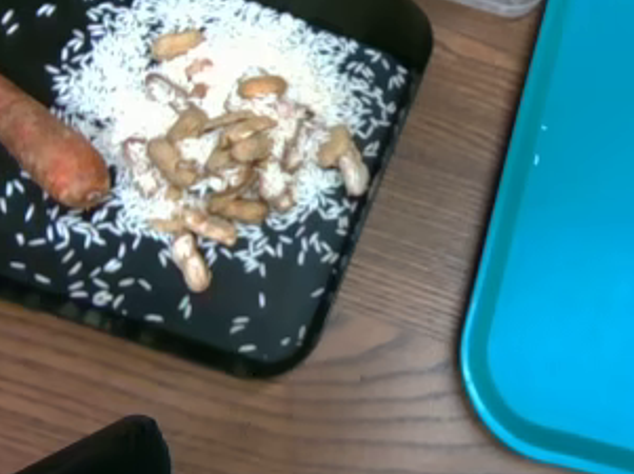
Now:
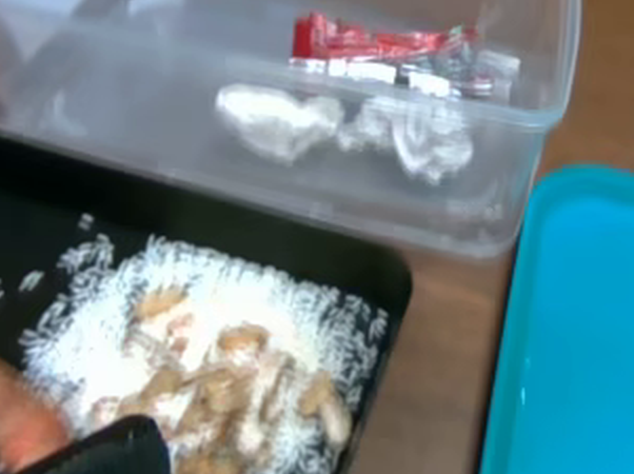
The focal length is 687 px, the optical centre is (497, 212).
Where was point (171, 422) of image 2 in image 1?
[197, 166]
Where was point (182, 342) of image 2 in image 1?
[202, 88]
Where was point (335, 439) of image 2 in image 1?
[353, 190]
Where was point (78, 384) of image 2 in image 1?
[106, 123]
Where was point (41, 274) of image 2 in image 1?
[53, 8]
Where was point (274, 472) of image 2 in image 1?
[296, 217]
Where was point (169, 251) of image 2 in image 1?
out of view
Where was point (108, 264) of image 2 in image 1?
[120, 1]
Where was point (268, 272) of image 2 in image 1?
[285, 20]
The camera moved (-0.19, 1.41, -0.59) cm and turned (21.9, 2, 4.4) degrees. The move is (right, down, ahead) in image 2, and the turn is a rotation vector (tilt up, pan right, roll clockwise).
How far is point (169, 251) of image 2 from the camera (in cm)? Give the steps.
Match in image 1: out of view, so can't triangulate
Depth by eye ≈ 35.6 cm
